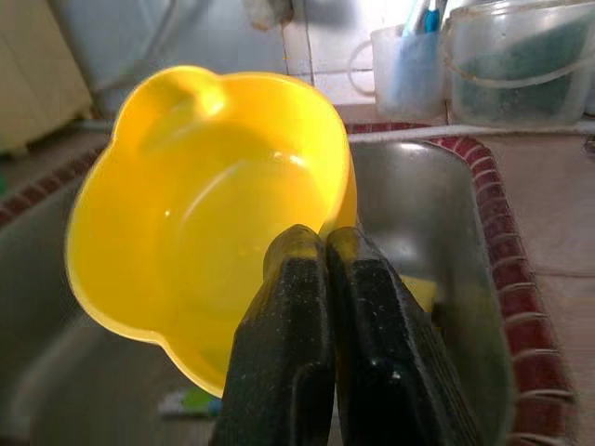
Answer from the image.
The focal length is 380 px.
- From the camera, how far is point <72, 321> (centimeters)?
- 39 centimeters
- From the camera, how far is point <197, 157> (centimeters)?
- 19 centimeters
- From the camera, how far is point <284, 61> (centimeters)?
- 44 centimeters
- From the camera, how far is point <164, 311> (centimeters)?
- 16 centimeters
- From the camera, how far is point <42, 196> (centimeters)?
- 37 centimeters
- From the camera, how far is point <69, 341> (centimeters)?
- 38 centimeters
